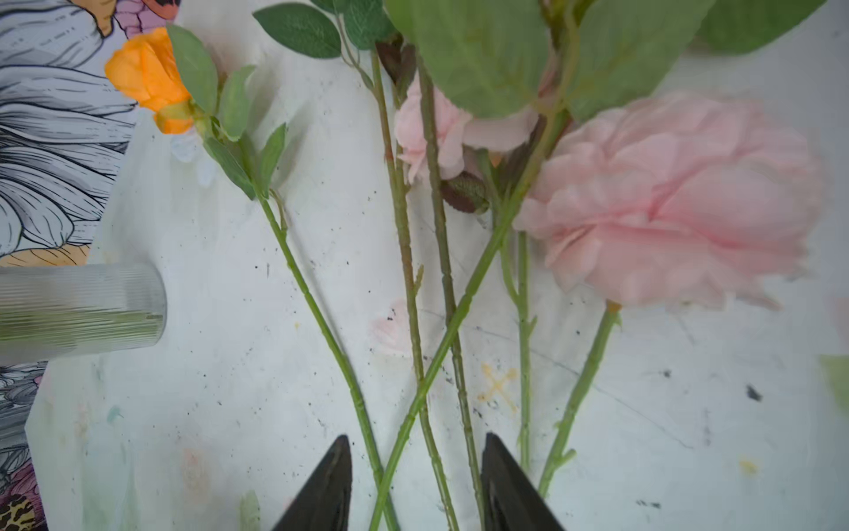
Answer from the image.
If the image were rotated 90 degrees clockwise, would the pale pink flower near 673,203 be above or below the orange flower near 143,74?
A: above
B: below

B

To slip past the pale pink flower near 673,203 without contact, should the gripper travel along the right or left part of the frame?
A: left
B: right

A

